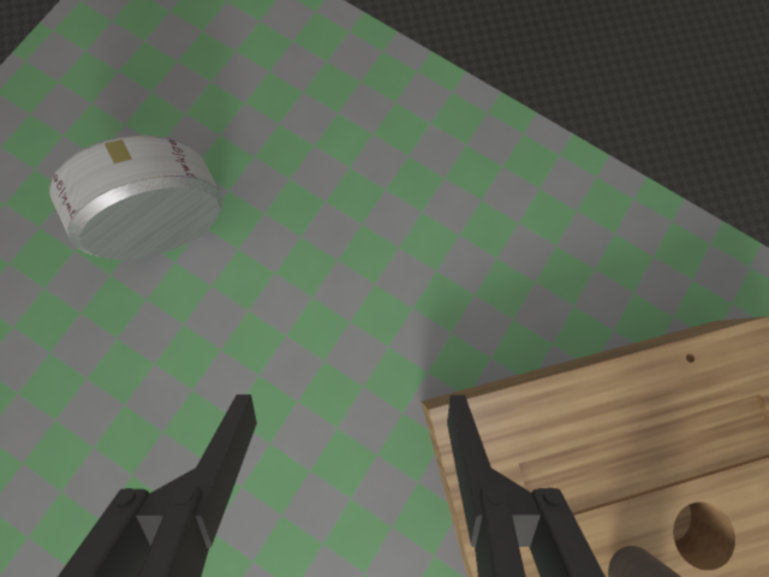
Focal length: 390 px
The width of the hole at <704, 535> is 1.4 inches.
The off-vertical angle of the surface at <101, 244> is 0°.
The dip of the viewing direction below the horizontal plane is 81°.
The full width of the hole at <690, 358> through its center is 0.2 inches.
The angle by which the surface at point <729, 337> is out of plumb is 90°.
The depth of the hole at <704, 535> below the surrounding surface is 1.2 inches.
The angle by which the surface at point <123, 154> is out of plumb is 70°.
